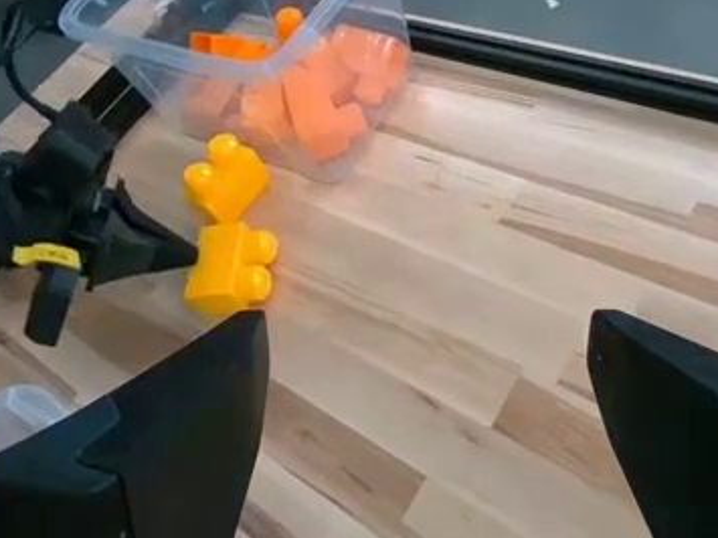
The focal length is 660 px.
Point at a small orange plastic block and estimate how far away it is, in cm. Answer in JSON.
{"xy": [229, 280], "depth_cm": 48.1}
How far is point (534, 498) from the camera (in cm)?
37.4
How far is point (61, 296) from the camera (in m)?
0.392
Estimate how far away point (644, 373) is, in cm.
8.8
